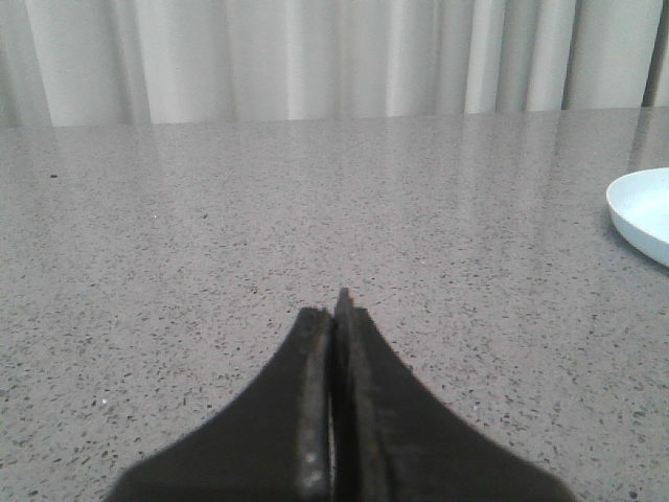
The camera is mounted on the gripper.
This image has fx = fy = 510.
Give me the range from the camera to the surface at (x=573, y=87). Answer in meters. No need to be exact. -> Close to 0.73 meters.
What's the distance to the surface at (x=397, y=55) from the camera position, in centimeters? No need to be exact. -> The camera is 67 centimeters from the surface at (x=397, y=55).
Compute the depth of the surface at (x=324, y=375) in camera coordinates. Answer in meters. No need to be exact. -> Around 0.09 meters.
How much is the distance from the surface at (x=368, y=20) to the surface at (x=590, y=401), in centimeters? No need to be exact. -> roughly 57 centimeters
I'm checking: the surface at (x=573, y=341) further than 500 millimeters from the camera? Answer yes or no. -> no
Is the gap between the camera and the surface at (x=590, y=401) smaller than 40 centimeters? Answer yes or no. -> yes
